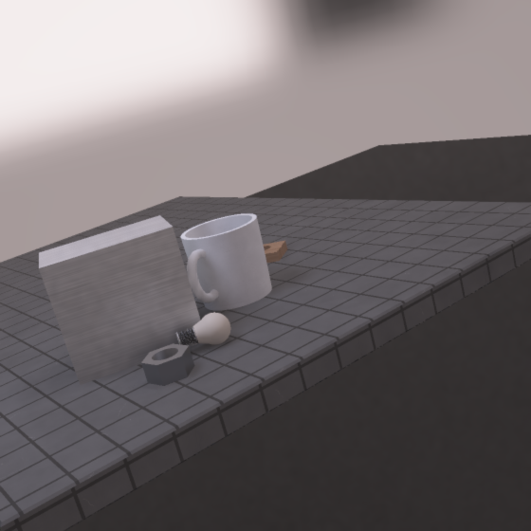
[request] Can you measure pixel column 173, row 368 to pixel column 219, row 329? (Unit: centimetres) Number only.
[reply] 7
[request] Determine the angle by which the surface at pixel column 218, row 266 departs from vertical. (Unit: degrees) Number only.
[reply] 3
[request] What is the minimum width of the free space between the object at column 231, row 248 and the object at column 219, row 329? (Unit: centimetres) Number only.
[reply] 6
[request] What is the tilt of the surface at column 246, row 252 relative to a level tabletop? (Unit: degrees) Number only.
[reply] 87
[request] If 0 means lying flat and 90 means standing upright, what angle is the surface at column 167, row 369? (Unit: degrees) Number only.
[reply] 90
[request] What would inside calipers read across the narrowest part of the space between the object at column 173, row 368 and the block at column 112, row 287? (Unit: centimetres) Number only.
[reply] 3
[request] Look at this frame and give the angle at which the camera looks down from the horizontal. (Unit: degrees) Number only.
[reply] 16
